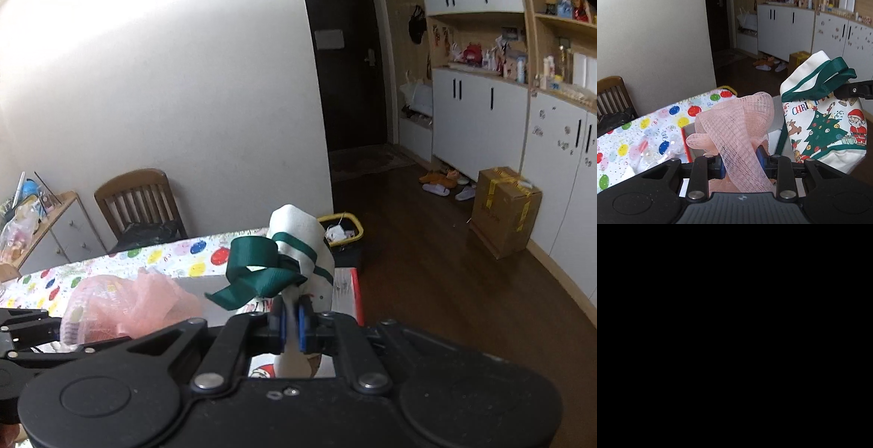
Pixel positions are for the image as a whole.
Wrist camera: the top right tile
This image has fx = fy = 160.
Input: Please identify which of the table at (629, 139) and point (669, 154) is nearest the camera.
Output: Point (669, 154)
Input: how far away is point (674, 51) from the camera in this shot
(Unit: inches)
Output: Roughly 40.5 in
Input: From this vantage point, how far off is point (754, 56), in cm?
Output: Roughly 260.6 cm
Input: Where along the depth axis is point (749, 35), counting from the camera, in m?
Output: Roughly 2.460 m
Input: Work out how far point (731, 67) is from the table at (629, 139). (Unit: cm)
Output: Roughly 214.7 cm
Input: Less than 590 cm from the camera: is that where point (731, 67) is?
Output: Yes
